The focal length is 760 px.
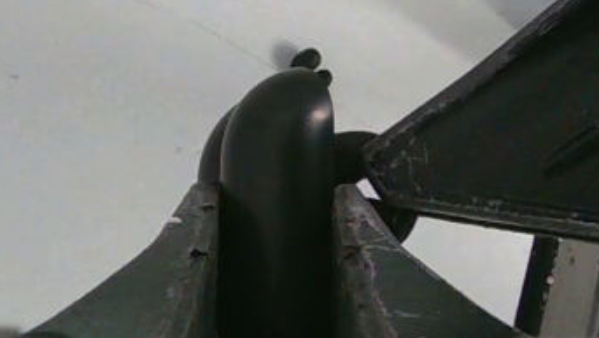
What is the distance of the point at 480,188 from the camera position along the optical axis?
0.15 metres

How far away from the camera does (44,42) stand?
0.37 meters

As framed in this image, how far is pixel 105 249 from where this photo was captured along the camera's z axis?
0.37 m

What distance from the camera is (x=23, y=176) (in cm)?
35.5

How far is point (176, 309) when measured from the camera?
3.47 inches

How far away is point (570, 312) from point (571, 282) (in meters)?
0.02

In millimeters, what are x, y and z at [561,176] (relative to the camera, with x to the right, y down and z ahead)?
(49, 1, 143)

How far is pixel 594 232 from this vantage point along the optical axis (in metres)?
0.14

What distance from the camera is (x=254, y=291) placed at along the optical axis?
0.432 feet

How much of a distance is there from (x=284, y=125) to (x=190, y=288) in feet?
0.16

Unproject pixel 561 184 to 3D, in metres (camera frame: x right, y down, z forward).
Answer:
(0.049, 0.003, 0.143)

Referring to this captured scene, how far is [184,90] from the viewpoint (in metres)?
0.41

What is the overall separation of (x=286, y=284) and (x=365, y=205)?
0.76 inches

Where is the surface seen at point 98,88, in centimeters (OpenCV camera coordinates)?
(-10.2, -4.1, 38.0)

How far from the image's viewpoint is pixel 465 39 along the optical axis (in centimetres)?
52.4

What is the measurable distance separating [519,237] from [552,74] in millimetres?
393

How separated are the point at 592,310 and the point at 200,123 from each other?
12.43 inches
